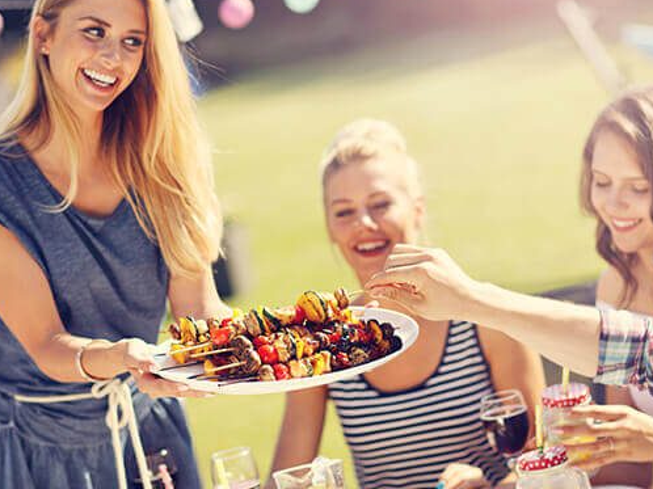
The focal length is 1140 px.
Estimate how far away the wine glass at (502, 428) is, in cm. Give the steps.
Edge pixels: (507, 390), (507, 459)
Actual size ≈ 16.4 cm
Size in the image = 459 - 390 = 69 px
Depth = focal length * actual size / size in the image = 1140 * 16.4 / 69 = 271.0 cm
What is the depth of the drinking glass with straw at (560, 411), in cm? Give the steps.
Edge pixels: (583, 382), (543, 443)
Actual size ≈ 15.8 cm
Size in the image = sqrt((583 - 543)^2 + (443 - 382)^2) = 73 px
Depth = focal length * actual size / size in the image = 1140 * 15.8 / 73 = 246.7 cm
